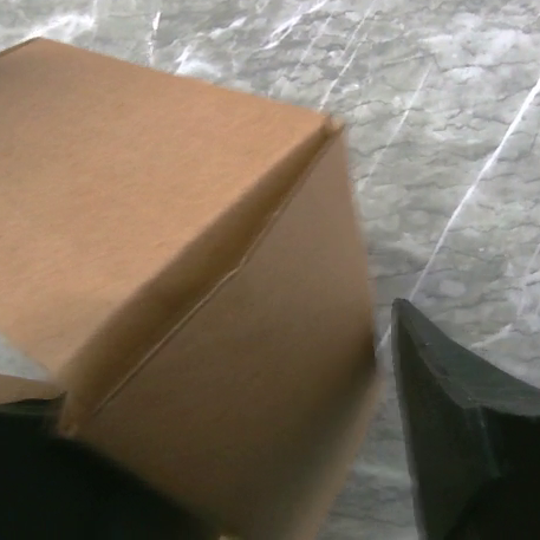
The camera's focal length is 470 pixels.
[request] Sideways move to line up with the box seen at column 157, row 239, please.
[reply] 0.017 metres to the left
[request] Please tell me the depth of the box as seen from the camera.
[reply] 0.058 metres
